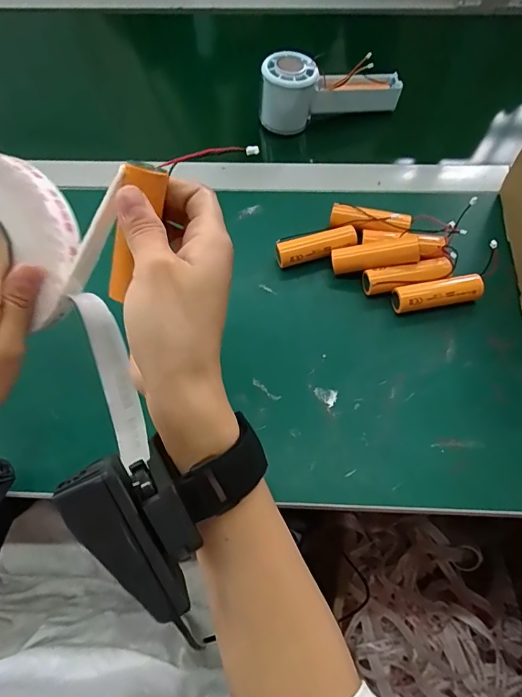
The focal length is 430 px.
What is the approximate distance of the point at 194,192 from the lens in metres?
0.228

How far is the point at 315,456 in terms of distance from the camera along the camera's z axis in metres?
0.317

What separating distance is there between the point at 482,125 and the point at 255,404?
0.741 m

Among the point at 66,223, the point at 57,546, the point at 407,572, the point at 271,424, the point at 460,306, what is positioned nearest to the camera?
the point at 66,223

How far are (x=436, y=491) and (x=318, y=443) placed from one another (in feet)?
0.283

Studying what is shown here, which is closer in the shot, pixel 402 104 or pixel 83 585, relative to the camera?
pixel 83 585

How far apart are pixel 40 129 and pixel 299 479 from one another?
1.020 meters

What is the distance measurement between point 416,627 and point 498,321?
613mm

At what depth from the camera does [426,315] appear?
369 millimetres

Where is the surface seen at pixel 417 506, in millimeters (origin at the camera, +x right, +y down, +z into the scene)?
(108, 109, 297)

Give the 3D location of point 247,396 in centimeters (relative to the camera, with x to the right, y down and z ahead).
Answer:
(-1.0, 3.8, 33.8)

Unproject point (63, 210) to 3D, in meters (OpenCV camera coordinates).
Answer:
(-0.113, -0.079, 0.249)

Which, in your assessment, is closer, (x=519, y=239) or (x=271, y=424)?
(x=271, y=424)

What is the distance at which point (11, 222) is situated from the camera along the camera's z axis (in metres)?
0.246

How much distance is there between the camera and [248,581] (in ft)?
0.685

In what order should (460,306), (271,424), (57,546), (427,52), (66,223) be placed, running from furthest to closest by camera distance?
(427,52), (57,546), (460,306), (271,424), (66,223)

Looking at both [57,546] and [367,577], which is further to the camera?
[367,577]

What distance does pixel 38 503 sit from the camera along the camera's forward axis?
46.5 centimetres

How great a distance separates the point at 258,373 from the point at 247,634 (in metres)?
0.180

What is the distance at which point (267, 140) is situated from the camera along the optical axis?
0.496 meters

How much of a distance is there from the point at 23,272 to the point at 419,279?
29.3cm

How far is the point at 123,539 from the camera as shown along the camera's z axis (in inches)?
7.03

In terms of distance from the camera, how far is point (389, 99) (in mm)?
474
